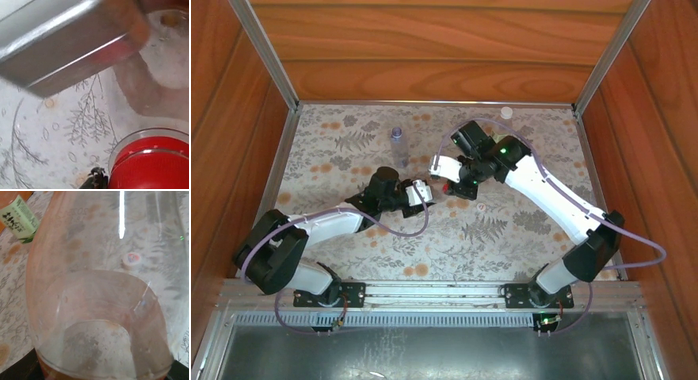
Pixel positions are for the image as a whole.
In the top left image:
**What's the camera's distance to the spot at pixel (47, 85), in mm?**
95mm

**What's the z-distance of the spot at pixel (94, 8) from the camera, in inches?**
2.9in

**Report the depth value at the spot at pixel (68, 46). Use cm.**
8.2cm

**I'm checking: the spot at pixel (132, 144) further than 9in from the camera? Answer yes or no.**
no

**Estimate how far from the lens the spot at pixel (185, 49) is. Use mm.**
135mm

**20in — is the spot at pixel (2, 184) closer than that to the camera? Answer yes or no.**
yes

